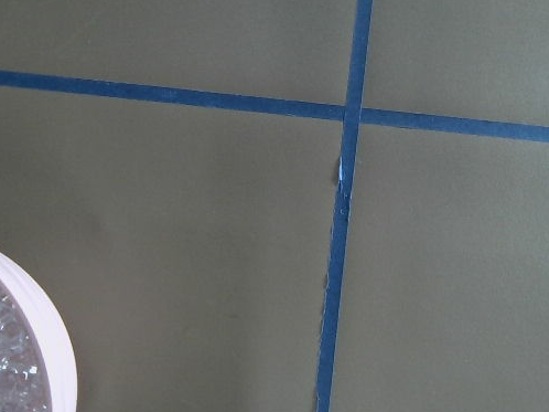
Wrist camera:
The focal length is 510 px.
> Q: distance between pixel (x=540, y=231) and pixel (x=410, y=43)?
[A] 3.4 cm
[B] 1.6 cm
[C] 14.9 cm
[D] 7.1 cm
C
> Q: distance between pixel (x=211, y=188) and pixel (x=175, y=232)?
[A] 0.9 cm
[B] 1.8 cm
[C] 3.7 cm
C
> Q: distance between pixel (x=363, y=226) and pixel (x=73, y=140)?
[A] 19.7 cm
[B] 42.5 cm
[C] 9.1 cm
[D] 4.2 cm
A
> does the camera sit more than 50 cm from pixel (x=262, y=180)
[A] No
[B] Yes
A
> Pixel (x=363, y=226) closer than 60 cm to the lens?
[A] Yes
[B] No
A
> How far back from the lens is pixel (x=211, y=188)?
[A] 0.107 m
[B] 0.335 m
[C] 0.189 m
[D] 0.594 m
B
